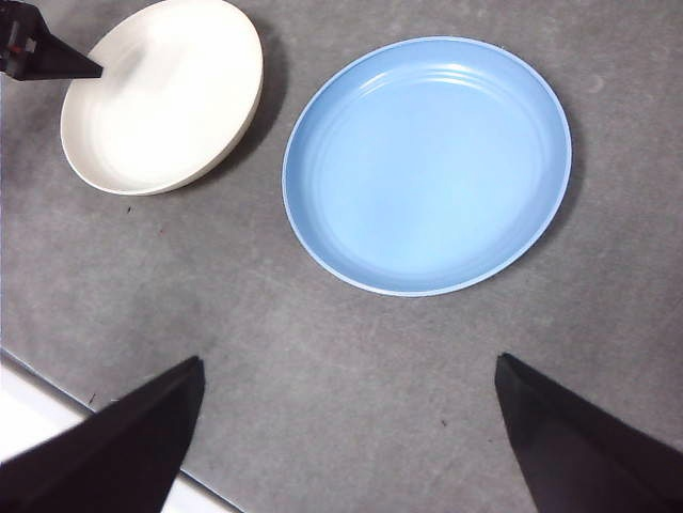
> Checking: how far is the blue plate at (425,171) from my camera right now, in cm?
Roughly 35.8 centimetres.
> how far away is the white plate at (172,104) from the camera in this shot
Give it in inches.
Roughly 17.3 inches.
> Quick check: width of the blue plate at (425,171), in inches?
Roughly 7.8 inches.
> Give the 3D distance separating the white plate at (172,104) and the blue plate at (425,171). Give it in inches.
Roughly 9.6 inches.
